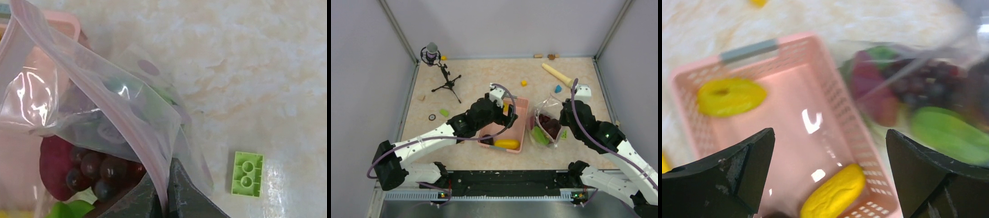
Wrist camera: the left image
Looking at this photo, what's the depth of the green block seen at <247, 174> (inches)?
14.3 in or so.
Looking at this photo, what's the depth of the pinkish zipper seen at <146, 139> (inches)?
4.4 in or so.
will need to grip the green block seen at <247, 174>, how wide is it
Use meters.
That'd be about 0.031 m.
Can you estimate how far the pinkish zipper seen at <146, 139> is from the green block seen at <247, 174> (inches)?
Around 10.8 in.
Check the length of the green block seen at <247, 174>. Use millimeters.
I make the green block seen at <247, 174> about 48 mm.
